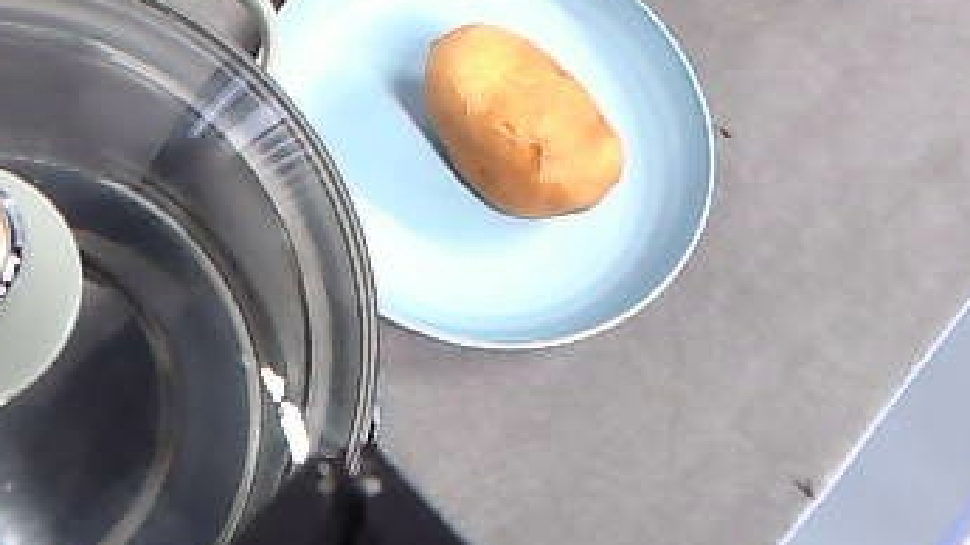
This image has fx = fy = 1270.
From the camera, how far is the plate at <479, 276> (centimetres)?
About 53.6 centimetres.
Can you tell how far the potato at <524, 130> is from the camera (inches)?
About 19.8 inches.
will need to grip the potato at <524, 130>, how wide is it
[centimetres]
About 5.9 centimetres.
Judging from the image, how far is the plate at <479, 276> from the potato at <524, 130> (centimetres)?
About 6.9 centimetres.
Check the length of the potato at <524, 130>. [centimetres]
About 9.1 centimetres.
